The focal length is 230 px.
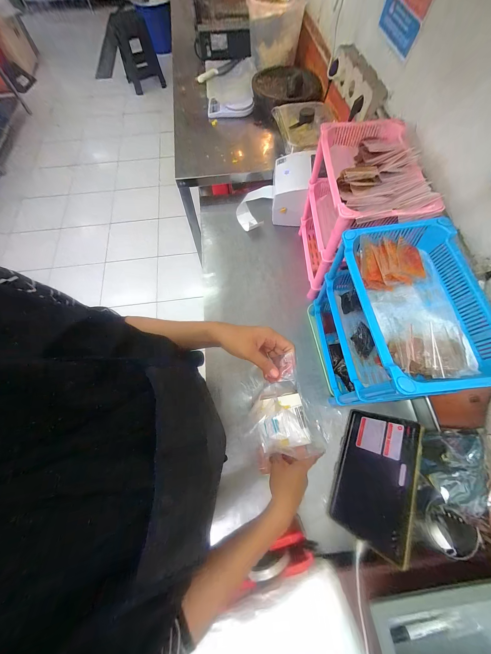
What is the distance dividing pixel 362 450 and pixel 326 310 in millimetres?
368

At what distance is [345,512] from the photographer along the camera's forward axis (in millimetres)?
504

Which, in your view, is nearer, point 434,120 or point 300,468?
point 300,468

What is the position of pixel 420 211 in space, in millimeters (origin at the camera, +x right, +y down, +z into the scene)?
(340, -224, 440)

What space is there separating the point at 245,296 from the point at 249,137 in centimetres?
80.7

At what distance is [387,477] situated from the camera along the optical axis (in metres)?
0.485

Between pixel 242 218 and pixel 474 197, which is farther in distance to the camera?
pixel 242 218

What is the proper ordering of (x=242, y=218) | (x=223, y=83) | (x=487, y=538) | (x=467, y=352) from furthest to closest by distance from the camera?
1. (x=223, y=83)
2. (x=242, y=218)
3. (x=487, y=538)
4. (x=467, y=352)

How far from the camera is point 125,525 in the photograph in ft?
0.830

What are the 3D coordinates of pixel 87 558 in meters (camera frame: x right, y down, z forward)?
(-0.158, 0.232, 0.227)

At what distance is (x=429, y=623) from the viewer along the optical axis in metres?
0.423

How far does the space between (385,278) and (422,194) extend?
0.626 ft

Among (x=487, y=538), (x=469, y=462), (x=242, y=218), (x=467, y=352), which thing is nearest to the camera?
(x=467, y=352)

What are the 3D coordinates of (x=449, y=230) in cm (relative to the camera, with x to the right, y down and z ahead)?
(37.8, -17.9, 42.1)

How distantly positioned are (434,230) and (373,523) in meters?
0.589

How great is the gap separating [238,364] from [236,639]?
547 mm

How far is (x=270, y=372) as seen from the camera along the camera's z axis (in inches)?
13.21

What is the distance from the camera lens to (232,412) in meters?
0.641

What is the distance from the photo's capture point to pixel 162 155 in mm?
797

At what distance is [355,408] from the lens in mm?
589

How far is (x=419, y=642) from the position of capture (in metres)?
0.408

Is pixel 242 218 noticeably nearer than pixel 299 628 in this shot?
No

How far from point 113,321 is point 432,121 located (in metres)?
0.766
